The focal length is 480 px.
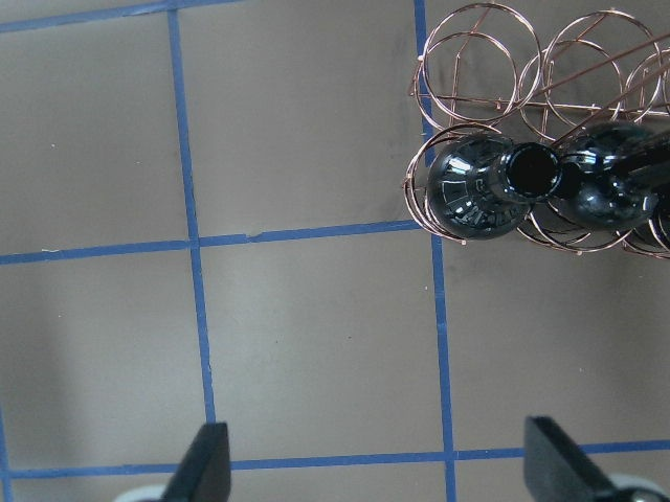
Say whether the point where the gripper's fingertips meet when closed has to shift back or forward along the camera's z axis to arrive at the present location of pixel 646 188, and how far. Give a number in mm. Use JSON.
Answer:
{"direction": "forward", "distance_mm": 117}

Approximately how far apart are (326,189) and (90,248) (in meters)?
0.25

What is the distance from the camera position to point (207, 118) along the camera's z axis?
0.48 m

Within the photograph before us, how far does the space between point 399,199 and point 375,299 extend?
0.339 feet

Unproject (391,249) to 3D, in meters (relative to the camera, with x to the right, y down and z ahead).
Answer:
(0.050, 0.001, 0.483)

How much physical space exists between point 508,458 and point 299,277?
0.923 feet

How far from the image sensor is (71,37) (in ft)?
1.59

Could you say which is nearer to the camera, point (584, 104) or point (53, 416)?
point (584, 104)

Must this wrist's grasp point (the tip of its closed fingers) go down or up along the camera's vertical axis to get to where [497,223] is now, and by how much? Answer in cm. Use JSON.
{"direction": "up", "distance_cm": 7.6}

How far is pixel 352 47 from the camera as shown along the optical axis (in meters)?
0.47

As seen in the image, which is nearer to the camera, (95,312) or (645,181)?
(645,181)

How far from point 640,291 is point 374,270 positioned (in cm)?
25.9

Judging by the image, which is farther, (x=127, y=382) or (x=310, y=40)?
(x=127, y=382)

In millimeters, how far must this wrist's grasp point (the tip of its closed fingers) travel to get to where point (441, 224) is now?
202

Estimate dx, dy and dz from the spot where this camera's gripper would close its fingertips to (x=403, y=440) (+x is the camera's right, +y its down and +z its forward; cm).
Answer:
(5.3, 13.9, 33.9)

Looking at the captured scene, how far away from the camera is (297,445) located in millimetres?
506

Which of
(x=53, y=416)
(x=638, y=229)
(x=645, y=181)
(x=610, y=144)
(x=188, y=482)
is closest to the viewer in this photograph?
(x=188, y=482)

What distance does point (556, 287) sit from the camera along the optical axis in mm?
474

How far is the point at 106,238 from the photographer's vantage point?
50.1cm

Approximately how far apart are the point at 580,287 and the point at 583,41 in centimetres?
23.2

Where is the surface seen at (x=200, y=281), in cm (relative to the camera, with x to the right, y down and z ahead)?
(-14.5, 3.5, 49.8)

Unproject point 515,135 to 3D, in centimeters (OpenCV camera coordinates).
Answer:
(16.8, -10.9, 46.6)

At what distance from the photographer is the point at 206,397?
20.02 inches

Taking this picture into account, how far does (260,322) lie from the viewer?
49.8cm

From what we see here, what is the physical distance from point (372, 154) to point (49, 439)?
0.46m

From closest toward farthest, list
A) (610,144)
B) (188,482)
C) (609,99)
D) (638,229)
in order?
(188,482)
(610,144)
(638,229)
(609,99)

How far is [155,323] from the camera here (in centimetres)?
50.5
